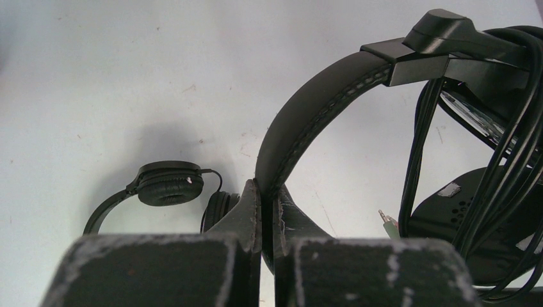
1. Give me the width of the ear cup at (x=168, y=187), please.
65 millimeters
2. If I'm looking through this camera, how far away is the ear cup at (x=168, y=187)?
272 millimeters
